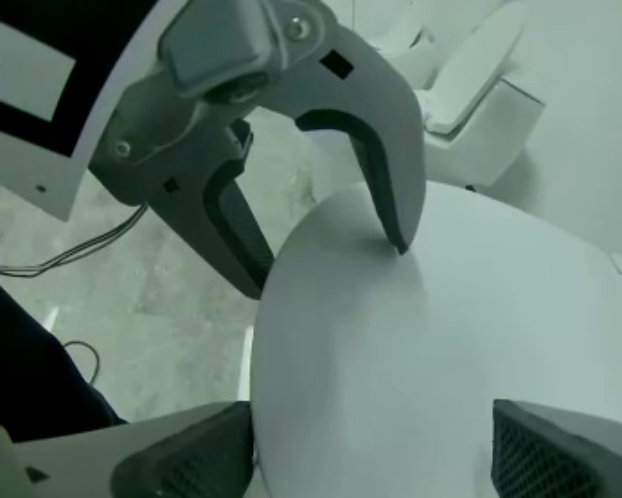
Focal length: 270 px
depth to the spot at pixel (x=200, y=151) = 95 millimeters
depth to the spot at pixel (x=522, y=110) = 534 millimeters
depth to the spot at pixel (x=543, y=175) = 678 millimeters
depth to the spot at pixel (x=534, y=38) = 682 millimeters
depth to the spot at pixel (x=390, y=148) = 105 millimeters
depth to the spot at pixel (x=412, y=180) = 116 millimeters
